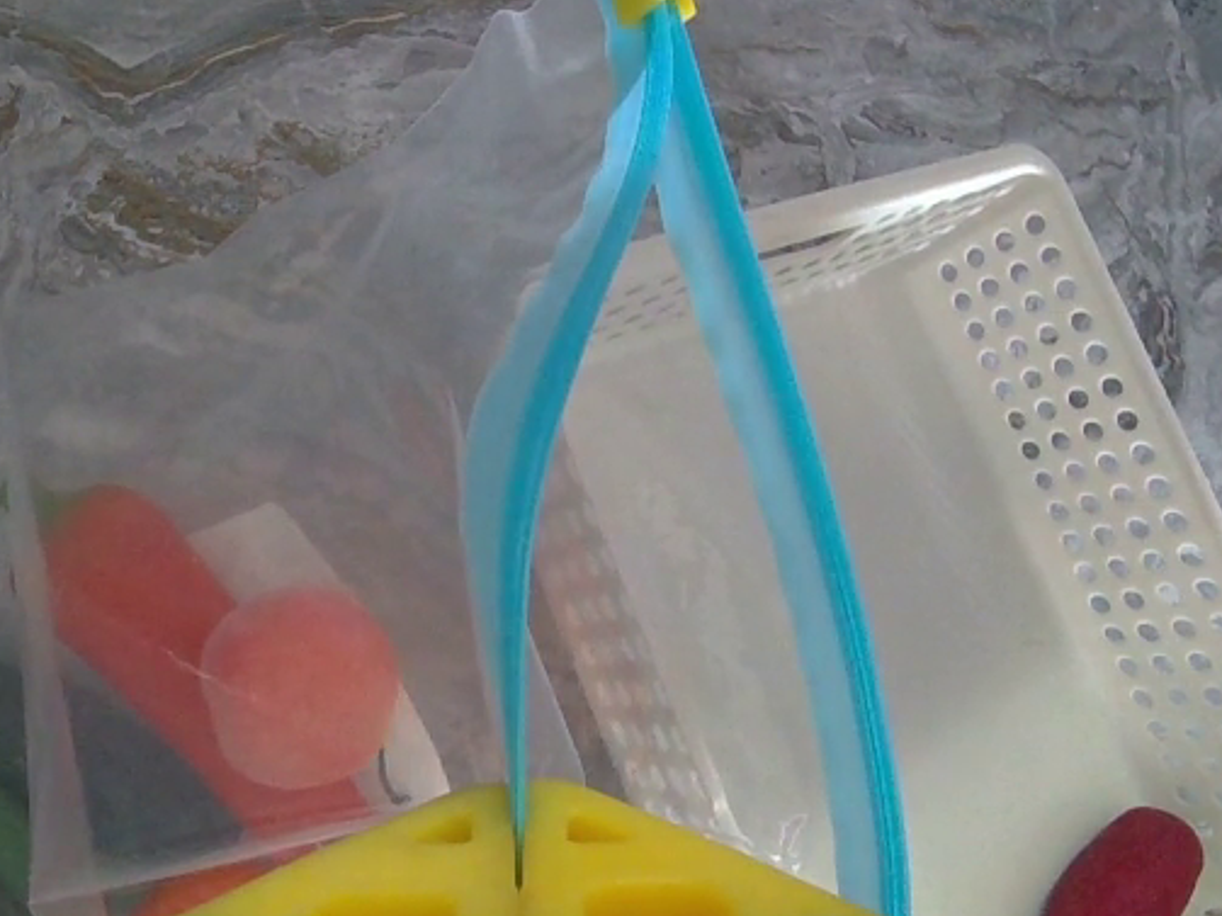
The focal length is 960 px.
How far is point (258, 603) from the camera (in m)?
0.266
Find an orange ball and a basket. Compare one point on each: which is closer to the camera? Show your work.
Orange ball: pixel (300, 664), depth ≈ 25.2 cm
Basket: pixel (1065, 615), depth ≈ 43.3 cm
Compare the depths: 25.2 < 43.3
Closer: orange ball
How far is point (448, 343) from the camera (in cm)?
32.8
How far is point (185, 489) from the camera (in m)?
0.300
